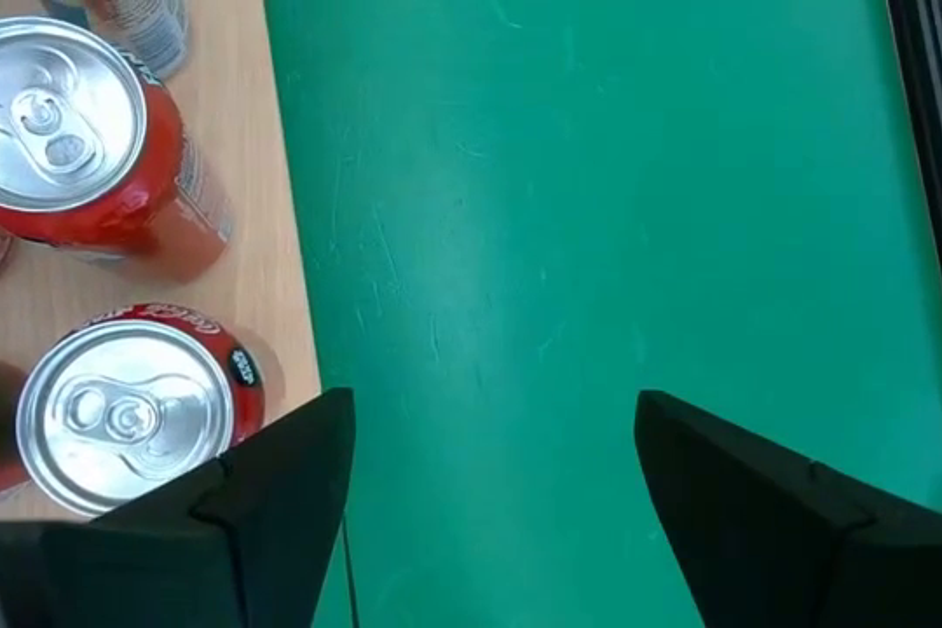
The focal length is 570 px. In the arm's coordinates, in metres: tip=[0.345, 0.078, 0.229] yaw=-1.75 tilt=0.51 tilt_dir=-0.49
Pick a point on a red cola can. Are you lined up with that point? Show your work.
Red cola can: pixel (126, 419)
Spot straight below the gripper: (395, 397)
Offset right in the image ≈ -0.085 m
Offset up in the image ≈ -0.003 m
Image right, in the arm's axes = (cos(yaw), sin(yaw)) = (cos(-1.75), sin(-1.75)) = (-0.178, -0.984)
Image up, in the arm's axes = (-sin(yaw), cos(yaw)) = (0.984, -0.178)
Move = offset right × image right + offset up × image up = -0.085 × (-0.178, -0.984) + (-0.003) × (0.984, -0.178) = (0.012, 0.084) m
New position = tip + move = (0.345, 0.078) + (0.012, 0.084) = (0.357, 0.162) m
Distance to move = √(0.012² + 0.084²) = 0.085 m
Lined up (within 0.02 m)? 0.085 ≥ 0.02, so no
